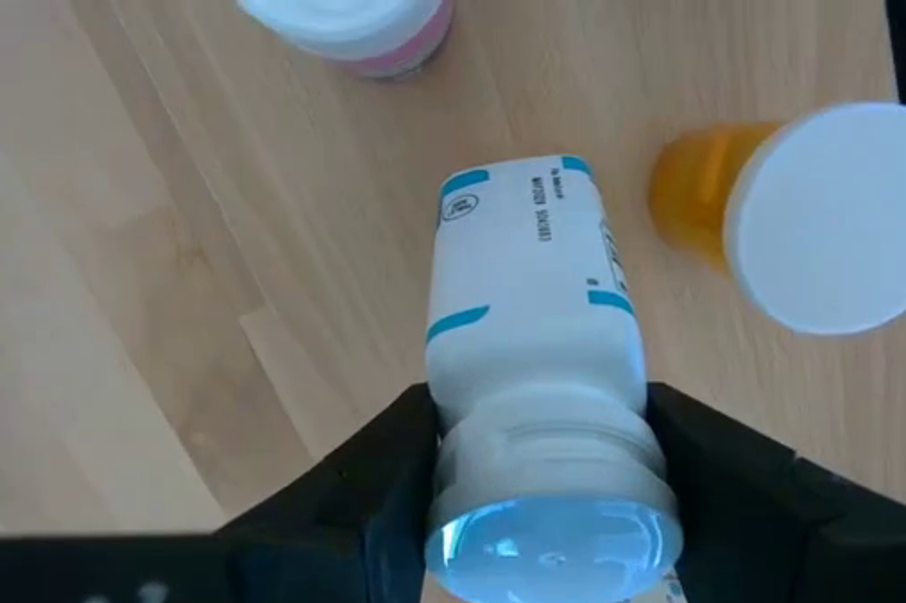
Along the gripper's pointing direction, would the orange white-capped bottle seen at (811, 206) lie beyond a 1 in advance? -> no
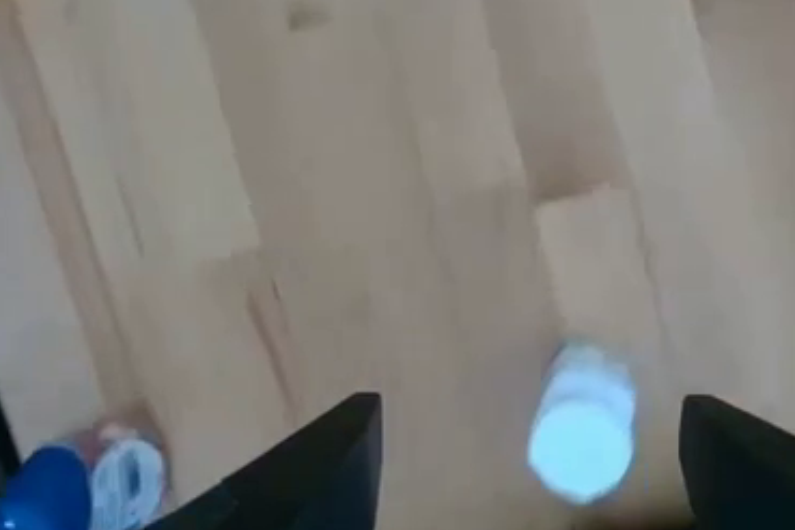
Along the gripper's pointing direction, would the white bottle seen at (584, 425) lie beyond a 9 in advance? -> no
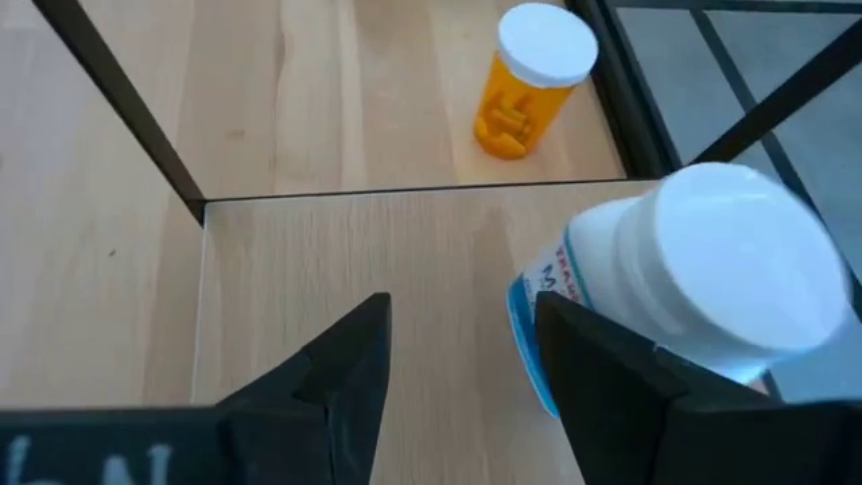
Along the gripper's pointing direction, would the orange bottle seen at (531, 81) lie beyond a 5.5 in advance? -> no
